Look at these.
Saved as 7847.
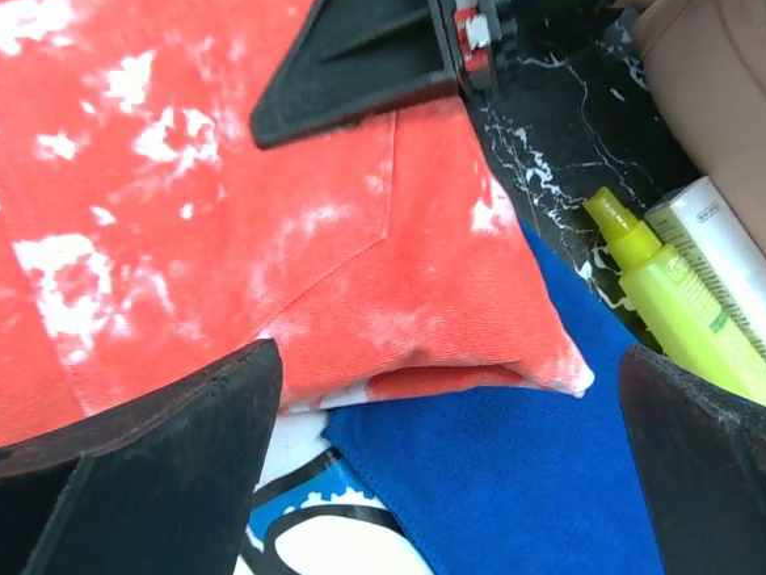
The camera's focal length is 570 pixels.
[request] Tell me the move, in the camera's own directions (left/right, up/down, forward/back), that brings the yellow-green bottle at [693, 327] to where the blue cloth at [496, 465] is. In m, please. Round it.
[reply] 0.10 metres to the left; 0.06 metres down; 0.01 metres back
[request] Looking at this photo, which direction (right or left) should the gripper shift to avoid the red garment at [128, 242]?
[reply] right
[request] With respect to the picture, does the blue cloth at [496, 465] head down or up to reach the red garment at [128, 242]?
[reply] up
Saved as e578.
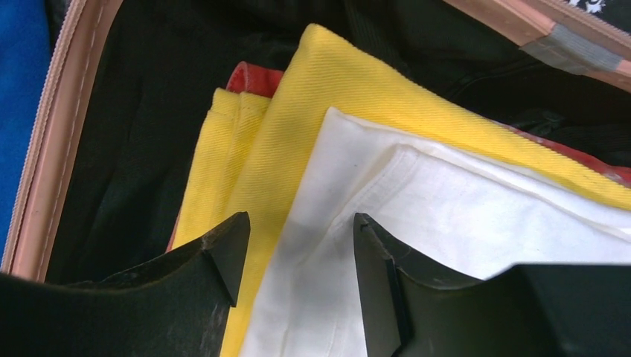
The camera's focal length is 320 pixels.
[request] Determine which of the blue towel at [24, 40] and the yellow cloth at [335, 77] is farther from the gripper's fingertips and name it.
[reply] the blue towel
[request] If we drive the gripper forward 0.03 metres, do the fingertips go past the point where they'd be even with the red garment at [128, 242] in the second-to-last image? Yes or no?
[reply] no
